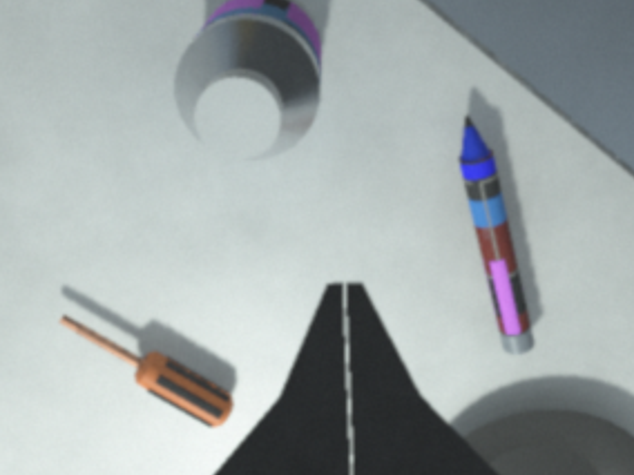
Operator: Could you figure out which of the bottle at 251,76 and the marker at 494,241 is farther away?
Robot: the marker
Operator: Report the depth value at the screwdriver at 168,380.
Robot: 45.0 cm
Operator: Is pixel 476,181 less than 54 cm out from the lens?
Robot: yes
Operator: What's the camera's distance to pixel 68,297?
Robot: 45.1 cm
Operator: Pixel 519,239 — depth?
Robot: 43.3 cm
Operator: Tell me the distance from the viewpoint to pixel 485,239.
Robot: 41.6 cm
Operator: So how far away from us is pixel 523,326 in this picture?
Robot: 43.6 cm
